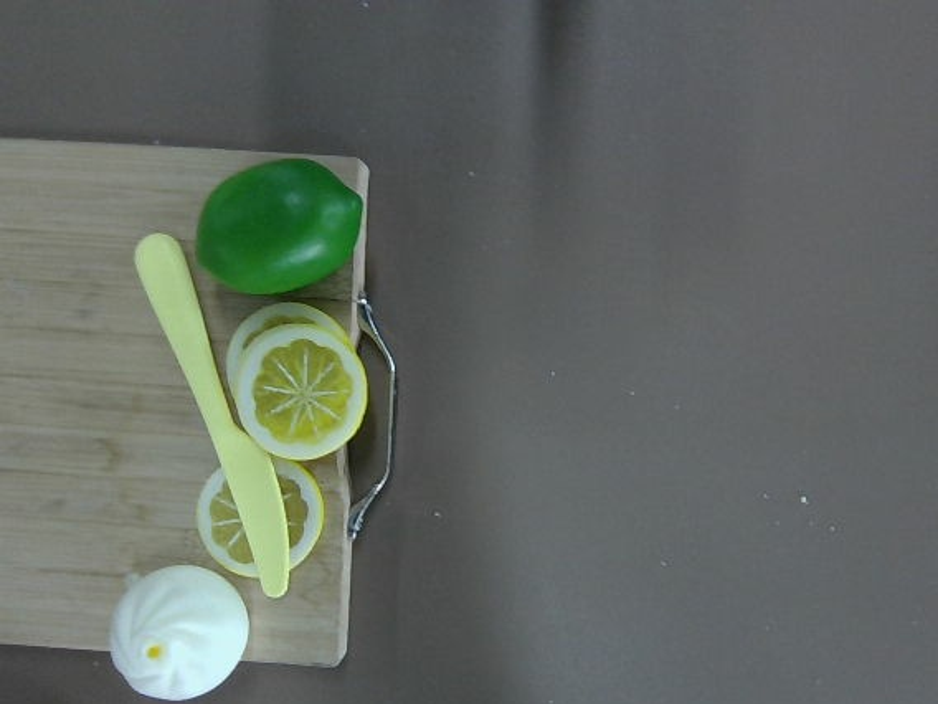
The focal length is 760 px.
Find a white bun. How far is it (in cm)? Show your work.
Pixel: (180, 632)
Endpoints: (179, 566), (179, 699)
Span in pixels = 699 - 566 = 133 px
Actual span ≈ 5.7 cm
Depth = focal length × actual span / span in pixels = 760 × 5.7 / 133 = 32.6 cm
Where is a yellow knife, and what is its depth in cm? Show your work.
Pixel: (215, 399)
Endpoints: (152, 236), (288, 576)
Span in pixels = √((288 - 152)² + (576 - 236)²) = 366 px
Actual span ≈ 16.5 cm
Depth = focal length × actual span / span in pixels = 760 × 16.5 / 366 = 34.3 cm
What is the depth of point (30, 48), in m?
0.356
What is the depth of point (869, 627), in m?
0.372
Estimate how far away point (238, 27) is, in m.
0.354
